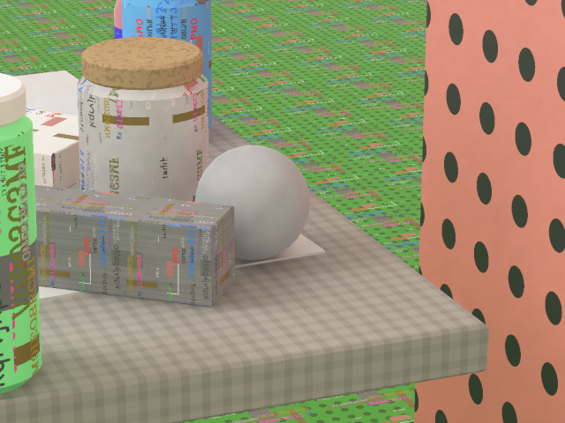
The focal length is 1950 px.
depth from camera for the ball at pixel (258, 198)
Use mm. 1099 millimetres
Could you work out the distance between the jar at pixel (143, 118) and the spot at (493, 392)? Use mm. 511 millimetres
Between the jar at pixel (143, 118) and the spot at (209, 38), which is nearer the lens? the jar at pixel (143, 118)
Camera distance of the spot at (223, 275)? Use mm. 1083 millimetres
